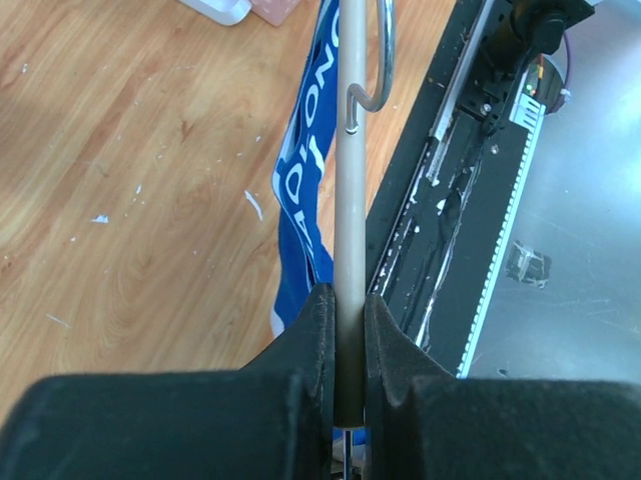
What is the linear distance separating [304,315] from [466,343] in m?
0.38

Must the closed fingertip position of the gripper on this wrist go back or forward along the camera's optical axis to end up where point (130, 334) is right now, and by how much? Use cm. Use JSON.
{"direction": "forward", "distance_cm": 24.0}

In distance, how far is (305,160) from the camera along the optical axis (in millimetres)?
203

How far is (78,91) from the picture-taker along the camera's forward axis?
1.400 feet

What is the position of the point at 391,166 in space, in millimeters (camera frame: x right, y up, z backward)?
(80, 83, -485)

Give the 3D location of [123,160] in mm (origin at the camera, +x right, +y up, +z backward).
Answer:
(-184, 75, -421)

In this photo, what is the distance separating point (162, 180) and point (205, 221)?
0.184 feet

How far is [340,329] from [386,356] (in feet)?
0.11

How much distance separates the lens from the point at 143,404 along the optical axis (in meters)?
0.03

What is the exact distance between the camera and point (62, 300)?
0.38m

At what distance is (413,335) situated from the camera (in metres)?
0.44

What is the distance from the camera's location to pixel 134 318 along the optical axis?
15.46 inches

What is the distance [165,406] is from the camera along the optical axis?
34 millimetres

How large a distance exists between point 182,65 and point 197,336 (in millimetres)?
273

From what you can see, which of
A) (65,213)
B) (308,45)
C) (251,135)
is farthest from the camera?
(308,45)

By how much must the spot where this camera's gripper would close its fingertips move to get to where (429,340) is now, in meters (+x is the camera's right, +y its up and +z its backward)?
(0.101, -0.085, -0.293)

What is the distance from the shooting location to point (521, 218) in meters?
0.50

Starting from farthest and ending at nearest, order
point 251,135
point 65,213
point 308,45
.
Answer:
1. point 308,45
2. point 251,135
3. point 65,213

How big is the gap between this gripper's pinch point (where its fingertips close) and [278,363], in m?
0.07

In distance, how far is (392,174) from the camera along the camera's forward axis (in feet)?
1.59

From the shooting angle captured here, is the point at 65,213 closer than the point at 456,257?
Yes

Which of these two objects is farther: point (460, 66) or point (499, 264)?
point (460, 66)

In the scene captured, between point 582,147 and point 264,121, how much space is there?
16.33 inches

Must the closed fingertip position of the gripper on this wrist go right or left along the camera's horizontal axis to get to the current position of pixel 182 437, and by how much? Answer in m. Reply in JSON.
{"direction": "left", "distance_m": 0.022}

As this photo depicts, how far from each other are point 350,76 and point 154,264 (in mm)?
317

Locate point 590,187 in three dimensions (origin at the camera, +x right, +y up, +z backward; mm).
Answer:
(352, 69, -533)
